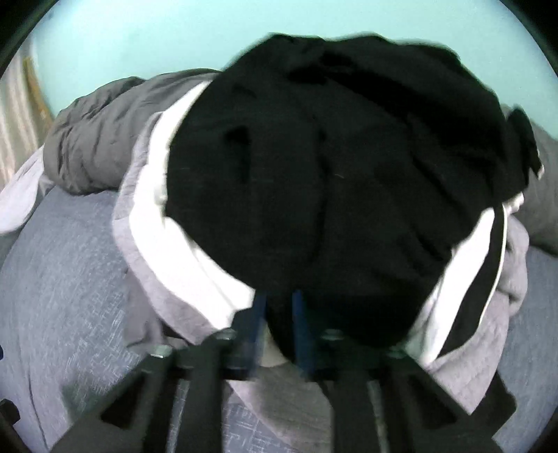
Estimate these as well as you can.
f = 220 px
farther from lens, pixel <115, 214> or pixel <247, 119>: pixel <115, 214>
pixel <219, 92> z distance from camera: 16 centimeters
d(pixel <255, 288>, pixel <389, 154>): 12 centimeters
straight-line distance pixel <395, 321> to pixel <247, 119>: 18 centimeters
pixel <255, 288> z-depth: 13 centimeters
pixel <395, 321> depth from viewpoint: 12 centimeters
